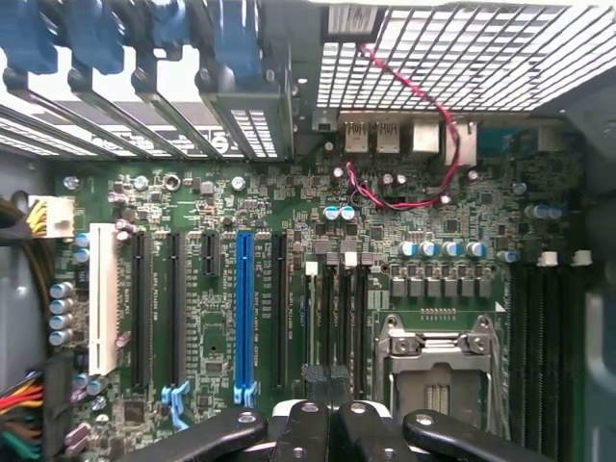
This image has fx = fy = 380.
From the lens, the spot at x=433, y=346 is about 8.9 inches away.
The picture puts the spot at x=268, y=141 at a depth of 7.2 inches.
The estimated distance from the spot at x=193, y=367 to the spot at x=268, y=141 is 5.6 inches.
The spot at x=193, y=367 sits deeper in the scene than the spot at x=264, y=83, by 4.3 inches.
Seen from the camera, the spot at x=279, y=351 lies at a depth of 8.9 inches.
